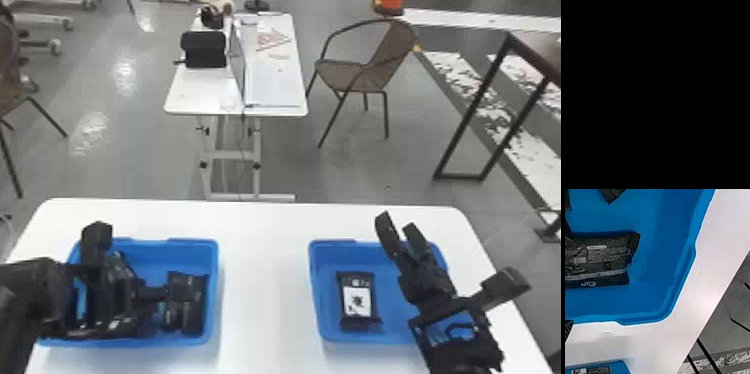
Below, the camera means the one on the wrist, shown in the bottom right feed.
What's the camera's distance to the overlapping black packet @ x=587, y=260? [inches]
7.9 inches
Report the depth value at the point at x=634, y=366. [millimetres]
474 millimetres
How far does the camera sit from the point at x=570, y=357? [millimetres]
353 millimetres
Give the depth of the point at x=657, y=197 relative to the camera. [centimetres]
22.3 centimetres
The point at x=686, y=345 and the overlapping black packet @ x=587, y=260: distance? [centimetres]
40.5 centimetres
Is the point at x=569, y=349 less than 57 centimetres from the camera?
Yes
